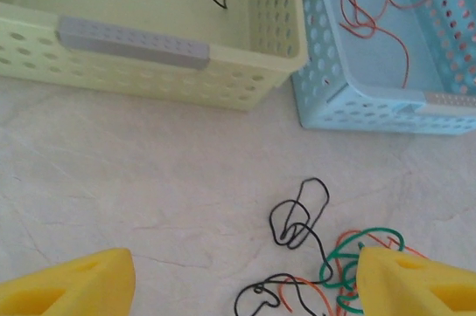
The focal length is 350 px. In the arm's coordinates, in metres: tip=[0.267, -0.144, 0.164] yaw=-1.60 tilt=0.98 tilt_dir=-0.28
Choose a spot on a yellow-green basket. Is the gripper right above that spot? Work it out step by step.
Yellow-green basket: at (143, 79)
Where the gripper would land: (164, 293)
Offset right in the picture ≈ -0.033 m
Offset up in the picture ≈ 0.132 m
Picture right, in the arm's axes = (cos(yaw), sin(yaw)) = (cos(-1.60), sin(-1.60)) = (-0.029, -1.000)
Picture up, in the arm's axes = (-sin(yaw), cos(yaw)) = (1.000, -0.029)
Move = offset right × picture right + offset up × picture up = -0.033 × (-0.029, -1.000) + 0.132 × (1.000, -0.029) = (0.133, 0.029) m
New position = tip + move = (0.267, -0.144) + (0.133, 0.029) = (0.400, -0.115) m
Length of the move = √(0.133² + 0.029²) = 0.136 m
Lined up (within 0.02 m)? 0.136 ≥ 0.02, so no
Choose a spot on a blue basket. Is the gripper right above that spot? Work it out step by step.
Blue basket: at (361, 113)
Where the gripper would land: (164, 293)
Offset right in the picture ≈ 0.135 m
Offset up in the picture ≈ 0.130 m
Picture right, in the arm's axes = (cos(yaw), sin(yaw)) = (cos(-1.60), sin(-1.60)) = (-0.029, -1.000)
Picture up, in the arm's axes = (-sin(yaw), cos(yaw)) = (1.000, -0.029)
Move = offset right × picture right + offset up × picture up = 0.135 × (-0.029, -1.000) + 0.130 × (1.000, -0.029) = (0.126, -0.139) m
New position = tip + move = (0.267, -0.144) + (0.126, -0.139) = (0.393, -0.283) m
Length of the move = √(0.126² + (-0.139)²) = 0.188 m
Lined up (within 0.02 m)? 0.188 ≥ 0.02, so no
